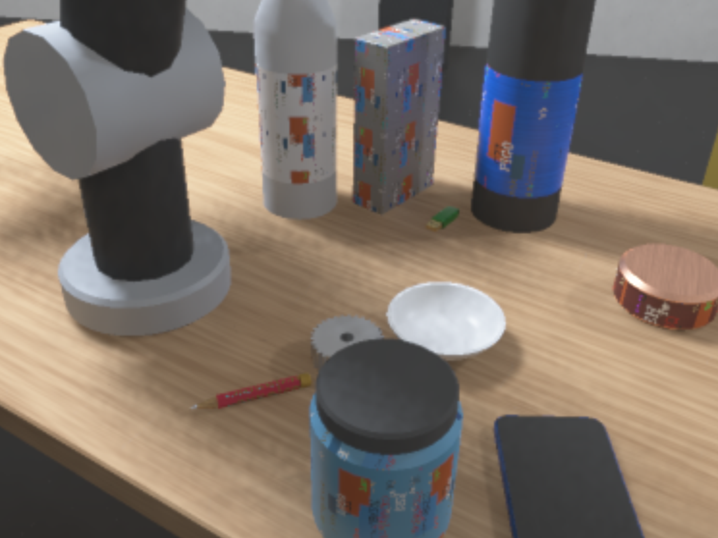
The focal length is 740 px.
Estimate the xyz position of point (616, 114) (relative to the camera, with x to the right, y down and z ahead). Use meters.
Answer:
(0.929, -0.558, 2.625)

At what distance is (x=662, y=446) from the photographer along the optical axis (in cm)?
49.7

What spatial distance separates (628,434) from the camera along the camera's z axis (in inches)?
19.90

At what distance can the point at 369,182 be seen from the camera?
737mm

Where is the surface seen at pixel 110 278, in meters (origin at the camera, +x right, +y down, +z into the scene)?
(-0.195, 0.007, 0.586)

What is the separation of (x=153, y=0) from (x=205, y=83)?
0.085m

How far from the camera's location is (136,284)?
1.905 ft

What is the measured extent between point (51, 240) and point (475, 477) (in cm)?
45.4

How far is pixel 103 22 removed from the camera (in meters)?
0.457

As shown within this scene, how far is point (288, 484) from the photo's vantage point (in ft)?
1.532

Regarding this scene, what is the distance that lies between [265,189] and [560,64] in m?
0.307

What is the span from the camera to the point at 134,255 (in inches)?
22.45

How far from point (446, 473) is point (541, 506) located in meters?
0.086

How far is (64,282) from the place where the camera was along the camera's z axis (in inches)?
23.01

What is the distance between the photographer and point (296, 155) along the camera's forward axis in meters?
0.698

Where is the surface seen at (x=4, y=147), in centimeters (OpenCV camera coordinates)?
(-41.2, -14.2, 86.2)

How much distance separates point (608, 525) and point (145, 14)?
0.418 meters
